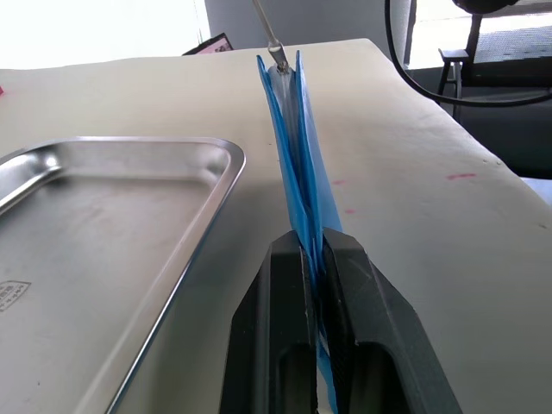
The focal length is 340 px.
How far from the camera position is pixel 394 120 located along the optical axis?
13.37 inches

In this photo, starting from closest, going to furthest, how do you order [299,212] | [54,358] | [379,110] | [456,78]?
[299,212] → [54,358] → [379,110] → [456,78]

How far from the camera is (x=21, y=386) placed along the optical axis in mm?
149

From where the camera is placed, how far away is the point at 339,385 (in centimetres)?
6.6

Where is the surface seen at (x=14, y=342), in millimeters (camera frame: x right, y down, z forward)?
(-132, 68, 167)

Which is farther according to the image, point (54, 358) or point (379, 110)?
point (379, 110)

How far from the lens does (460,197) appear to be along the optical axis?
229 millimetres

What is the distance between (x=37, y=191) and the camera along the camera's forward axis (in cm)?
28.8

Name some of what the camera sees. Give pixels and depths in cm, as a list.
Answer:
- tray (121,224): 23.9 cm

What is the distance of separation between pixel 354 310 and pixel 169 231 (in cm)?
18.6

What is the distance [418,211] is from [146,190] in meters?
0.206

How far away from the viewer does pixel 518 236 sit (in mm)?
192

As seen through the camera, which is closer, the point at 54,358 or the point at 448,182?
the point at 54,358

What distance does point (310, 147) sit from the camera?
108 mm

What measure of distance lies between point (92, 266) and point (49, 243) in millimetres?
49

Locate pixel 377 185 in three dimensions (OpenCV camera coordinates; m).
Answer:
(0.075, -0.016, 0.254)

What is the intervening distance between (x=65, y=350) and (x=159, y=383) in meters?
0.055

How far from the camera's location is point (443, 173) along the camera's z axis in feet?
0.833
